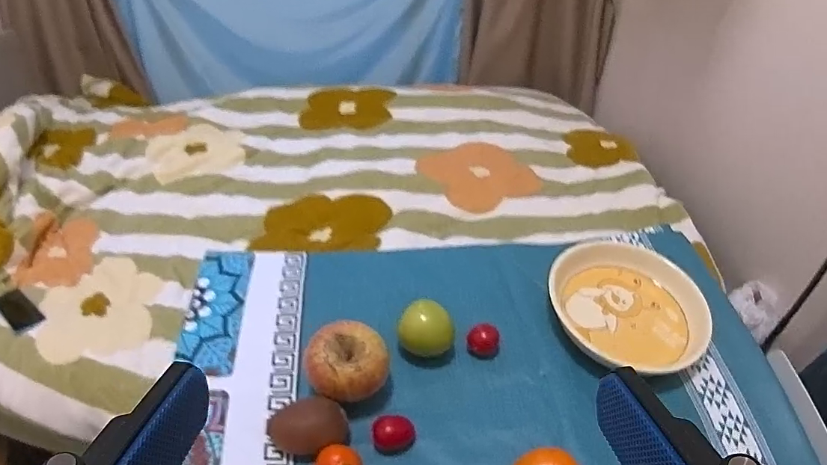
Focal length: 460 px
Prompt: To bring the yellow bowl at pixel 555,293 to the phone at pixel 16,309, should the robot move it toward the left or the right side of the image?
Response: Left.

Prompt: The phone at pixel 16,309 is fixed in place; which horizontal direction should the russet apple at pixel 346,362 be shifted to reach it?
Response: Left.

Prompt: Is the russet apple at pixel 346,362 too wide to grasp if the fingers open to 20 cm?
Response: No.

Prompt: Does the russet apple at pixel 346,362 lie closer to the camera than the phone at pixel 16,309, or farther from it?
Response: Closer.

